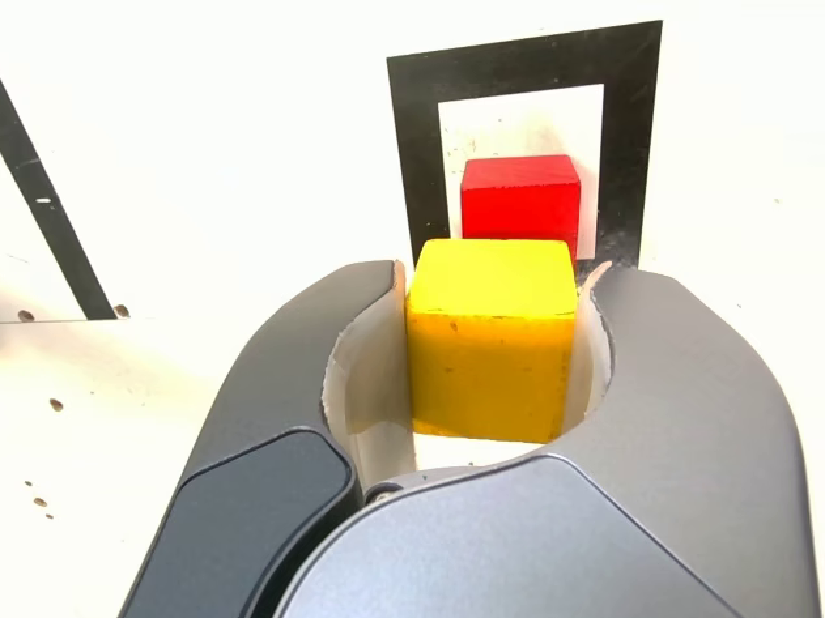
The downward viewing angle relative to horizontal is 59°.
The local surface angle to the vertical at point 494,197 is 85°.
